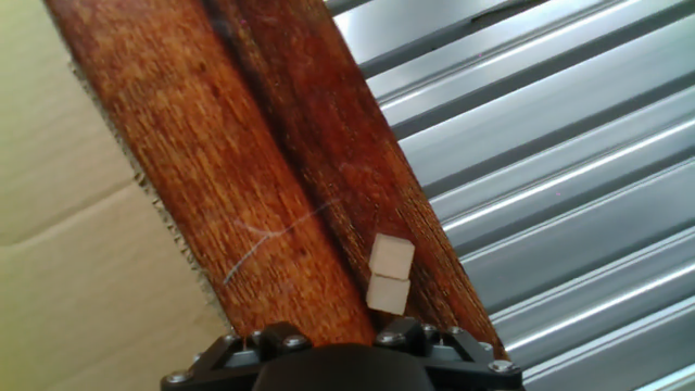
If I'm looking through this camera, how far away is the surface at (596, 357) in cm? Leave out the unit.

29.4

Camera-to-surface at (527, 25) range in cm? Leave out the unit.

28.4

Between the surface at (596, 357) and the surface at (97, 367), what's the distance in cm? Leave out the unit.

28.9

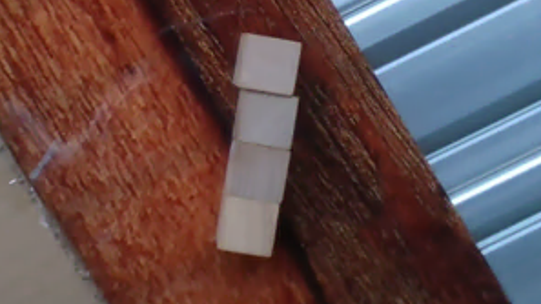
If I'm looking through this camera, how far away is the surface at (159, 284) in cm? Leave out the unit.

31.4

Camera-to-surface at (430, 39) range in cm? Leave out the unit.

32.0

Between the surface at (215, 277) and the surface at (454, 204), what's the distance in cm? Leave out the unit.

9.6

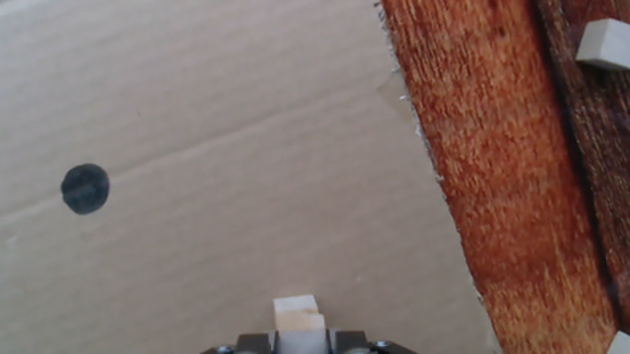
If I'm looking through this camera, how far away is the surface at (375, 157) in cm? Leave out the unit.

29.1

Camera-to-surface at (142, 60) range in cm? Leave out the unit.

27.2

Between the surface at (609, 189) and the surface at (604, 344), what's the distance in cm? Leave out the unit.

8.3

